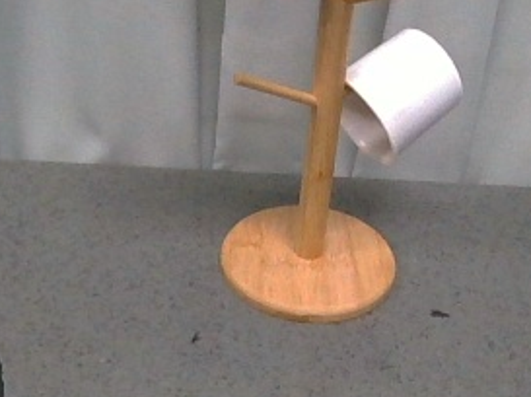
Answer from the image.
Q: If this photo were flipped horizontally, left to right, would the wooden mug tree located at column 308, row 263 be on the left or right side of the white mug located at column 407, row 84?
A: right
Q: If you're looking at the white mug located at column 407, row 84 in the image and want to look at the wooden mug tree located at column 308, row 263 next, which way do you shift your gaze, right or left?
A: left
